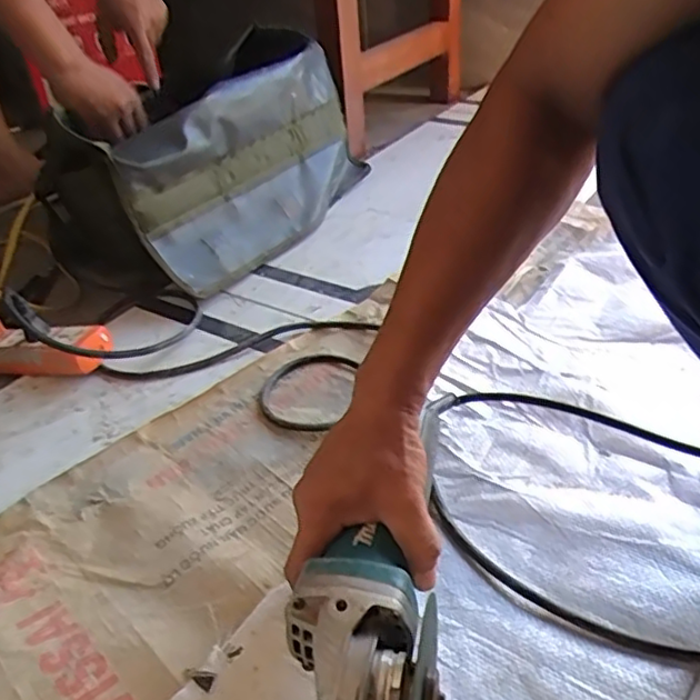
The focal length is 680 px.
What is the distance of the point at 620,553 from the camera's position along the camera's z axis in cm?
53.2

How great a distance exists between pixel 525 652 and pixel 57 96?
87.2cm

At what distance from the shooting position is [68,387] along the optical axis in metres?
0.77

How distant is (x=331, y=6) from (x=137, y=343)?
71.0 centimetres

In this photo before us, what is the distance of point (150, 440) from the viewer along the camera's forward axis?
67.9 centimetres

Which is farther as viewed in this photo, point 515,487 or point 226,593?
point 515,487

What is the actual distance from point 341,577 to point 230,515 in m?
0.23

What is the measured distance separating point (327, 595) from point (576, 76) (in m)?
0.33

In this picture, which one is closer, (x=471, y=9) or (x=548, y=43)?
(x=548, y=43)

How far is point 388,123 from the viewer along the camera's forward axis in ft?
5.17

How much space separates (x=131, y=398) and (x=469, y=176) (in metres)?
0.47

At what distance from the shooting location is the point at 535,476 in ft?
2.00

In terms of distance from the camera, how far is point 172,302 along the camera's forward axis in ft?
3.00

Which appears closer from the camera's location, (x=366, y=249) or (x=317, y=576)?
(x=317, y=576)

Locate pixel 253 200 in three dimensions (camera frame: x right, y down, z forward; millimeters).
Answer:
(-140, -218, 994)

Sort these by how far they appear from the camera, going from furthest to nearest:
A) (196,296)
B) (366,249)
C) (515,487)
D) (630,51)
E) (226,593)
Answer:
(366,249)
(196,296)
(515,487)
(226,593)
(630,51)

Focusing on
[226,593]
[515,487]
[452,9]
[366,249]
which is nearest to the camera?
[226,593]

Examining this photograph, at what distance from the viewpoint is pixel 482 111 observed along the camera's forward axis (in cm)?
44.5

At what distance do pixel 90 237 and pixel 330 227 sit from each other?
1.160ft

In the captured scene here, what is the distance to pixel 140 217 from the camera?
33.67 inches

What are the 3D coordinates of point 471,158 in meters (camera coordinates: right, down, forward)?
(0.081, -0.127, 0.453)

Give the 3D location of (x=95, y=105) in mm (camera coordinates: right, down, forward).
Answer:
(-386, -371, 1033)

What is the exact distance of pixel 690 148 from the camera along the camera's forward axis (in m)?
0.34
